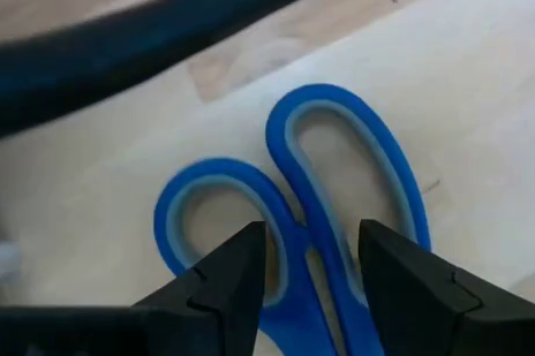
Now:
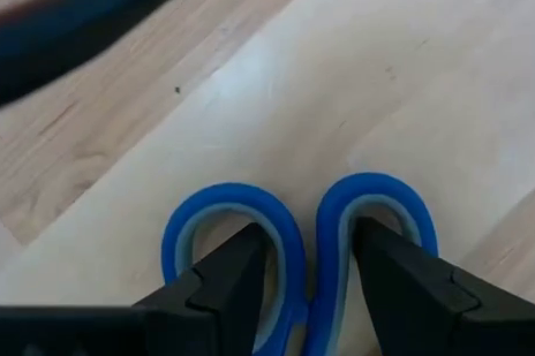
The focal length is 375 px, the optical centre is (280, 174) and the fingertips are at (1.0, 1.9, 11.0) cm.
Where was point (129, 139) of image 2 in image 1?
[342, 29]
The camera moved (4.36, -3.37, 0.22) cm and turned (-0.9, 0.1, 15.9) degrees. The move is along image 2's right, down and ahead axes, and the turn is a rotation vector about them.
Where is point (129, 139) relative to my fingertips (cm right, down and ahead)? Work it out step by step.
Match in image 1: (342, 29)
Lens distortion: small
With the camera's turn undone = (342, 29) rotated by (0.9, -0.1, -15.9) degrees = (299, 11)
Disparity in x = 299 - 129 = 170 px
Pixels from centre = 299 - 280 = 19 px
Depth = (focal length × move right - pixels from centre × move ahead) / disparity = (375 × 4.36 - 19 × 0.22) / 170 = (1635 - 4.18) / 170 = 1630.82 / 170 = 9.6 cm
Right of the camera = (x - centre x) × depth / focal length = (129 - 280) × 9.6 / 375 = -3.9 cm
Down from the camera = (y - centre y) × depth / focal length = (139 - 174) × 9.6 / 375 = -0.9 cm
Offset = (right, down, depth) - fingertips = (-3.9, -0.9, 9.6) - (1.0, 1.9, 11.0) = (-4.9, -2.8, -1.4) cm
Is that point where the fingertips would close? no
